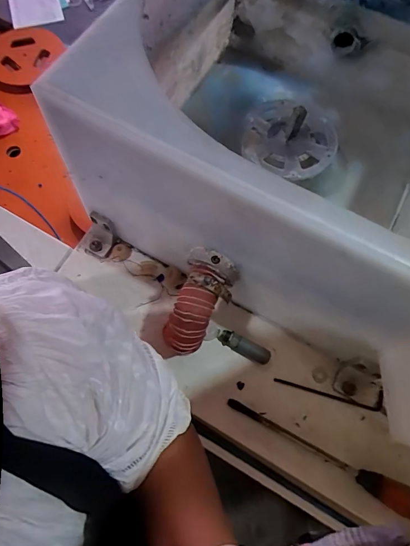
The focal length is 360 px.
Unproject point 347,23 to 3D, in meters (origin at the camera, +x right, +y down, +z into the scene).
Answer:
(0.220, -0.385, 0.552)

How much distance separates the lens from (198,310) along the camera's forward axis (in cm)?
40.3

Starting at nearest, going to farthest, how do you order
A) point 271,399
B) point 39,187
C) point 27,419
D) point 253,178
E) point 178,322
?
point 27,419 < point 253,178 < point 178,322 < point 271,399 < point 39,187

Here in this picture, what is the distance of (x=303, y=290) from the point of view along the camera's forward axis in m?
0.39

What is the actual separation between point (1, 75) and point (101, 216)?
3.753 ft

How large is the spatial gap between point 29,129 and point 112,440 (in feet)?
3.87

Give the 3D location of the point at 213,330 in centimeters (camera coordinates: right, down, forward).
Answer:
(1.1, 7.9, 50.7)

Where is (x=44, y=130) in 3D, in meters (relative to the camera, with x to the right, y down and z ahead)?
(-0.519, -0.460, 1.114)

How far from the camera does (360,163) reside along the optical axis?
62.6 cm

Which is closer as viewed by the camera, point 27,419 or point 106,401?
point 27,419

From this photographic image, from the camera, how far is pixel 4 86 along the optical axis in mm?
1213

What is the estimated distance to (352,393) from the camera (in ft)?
1.62

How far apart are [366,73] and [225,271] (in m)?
0.45

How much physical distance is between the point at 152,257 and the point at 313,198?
0.983 feet

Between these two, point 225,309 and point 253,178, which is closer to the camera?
point 253,178

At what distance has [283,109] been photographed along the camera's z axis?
544 millimetres

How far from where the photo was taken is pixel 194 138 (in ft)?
0.97

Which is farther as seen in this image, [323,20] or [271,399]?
[323,20]

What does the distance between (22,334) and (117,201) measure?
0.856 ft

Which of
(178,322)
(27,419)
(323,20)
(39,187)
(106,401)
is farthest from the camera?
(39,187)

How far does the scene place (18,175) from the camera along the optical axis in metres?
1.13

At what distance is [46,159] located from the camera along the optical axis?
3.598 feet

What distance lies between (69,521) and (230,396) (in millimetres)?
274
